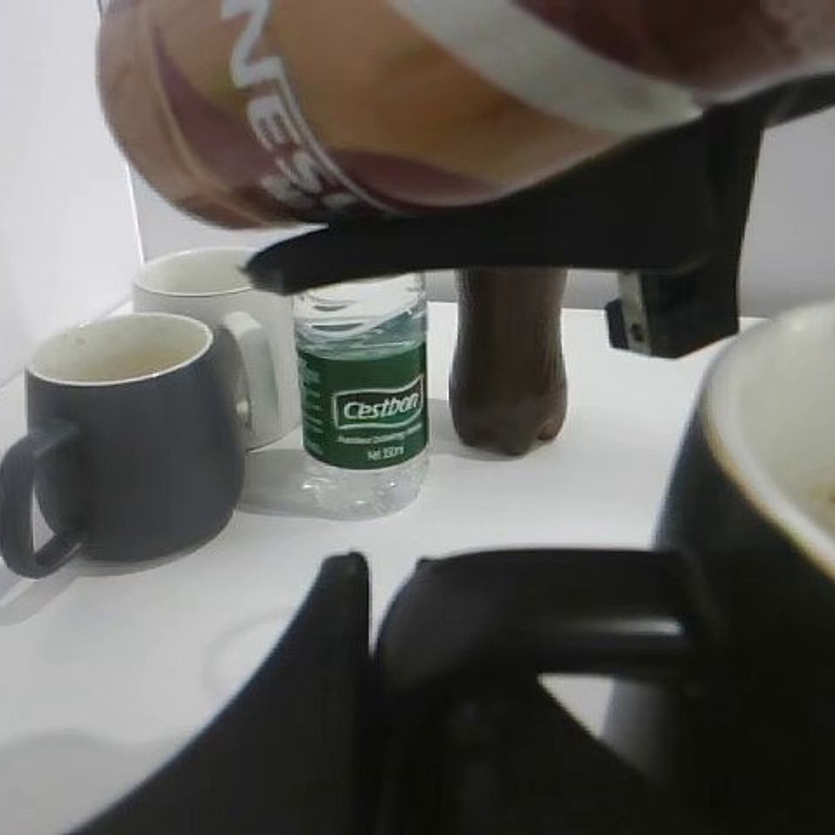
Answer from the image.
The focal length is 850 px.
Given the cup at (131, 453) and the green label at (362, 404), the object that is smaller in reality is the green label.
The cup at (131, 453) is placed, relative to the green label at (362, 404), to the left in this shot.
